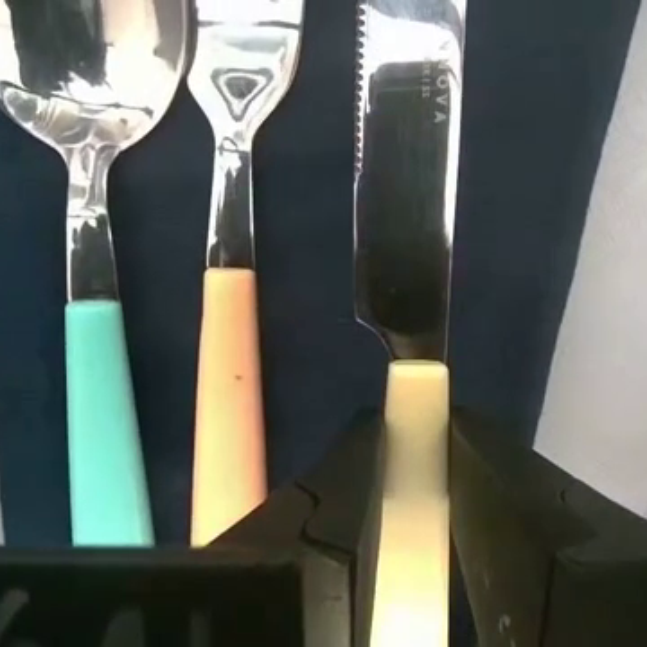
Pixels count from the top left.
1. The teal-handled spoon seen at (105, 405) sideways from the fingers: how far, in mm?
59 mm left
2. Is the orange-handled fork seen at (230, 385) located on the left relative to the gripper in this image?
Yes
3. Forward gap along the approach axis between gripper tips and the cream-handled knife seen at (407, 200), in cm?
About 1.0 cm
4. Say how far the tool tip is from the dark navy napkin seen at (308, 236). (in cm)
About 4.0 cm
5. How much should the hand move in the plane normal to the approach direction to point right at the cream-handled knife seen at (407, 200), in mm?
1 mm left, then 40 mm up
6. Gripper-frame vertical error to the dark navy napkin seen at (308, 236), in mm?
33 mm up
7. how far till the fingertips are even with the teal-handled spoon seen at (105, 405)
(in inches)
About 0.2 in
